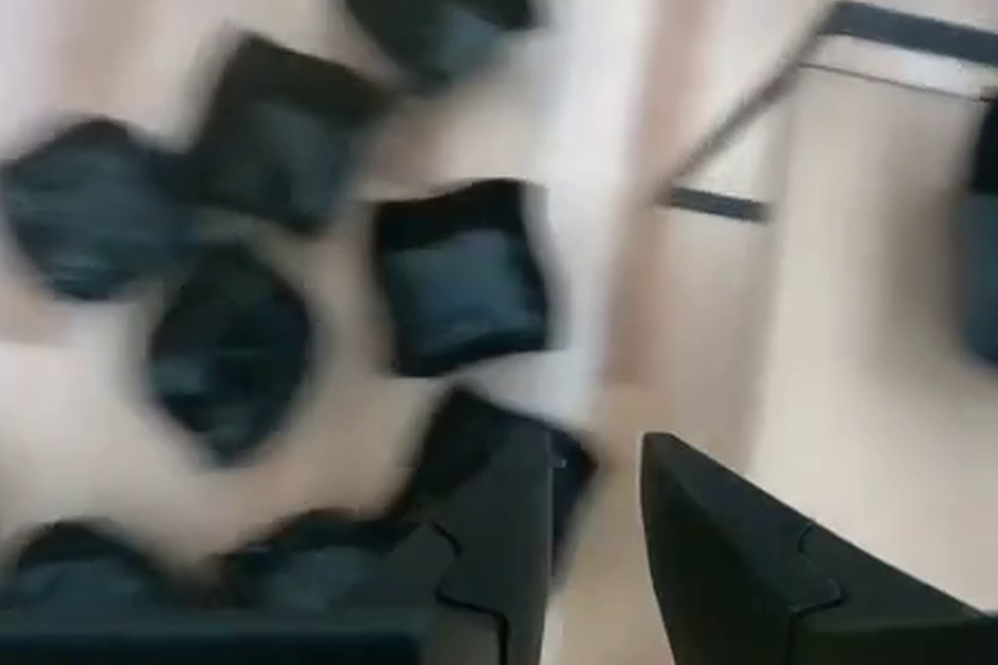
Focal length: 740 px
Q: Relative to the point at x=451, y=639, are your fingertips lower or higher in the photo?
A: Higher.
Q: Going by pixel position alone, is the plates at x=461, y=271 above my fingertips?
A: Yes.
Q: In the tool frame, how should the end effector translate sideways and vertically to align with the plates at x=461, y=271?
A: 4.3 cm left / 4.1 cm down.
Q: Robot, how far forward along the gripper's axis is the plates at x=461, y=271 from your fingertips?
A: Roughly 23.8 cm.
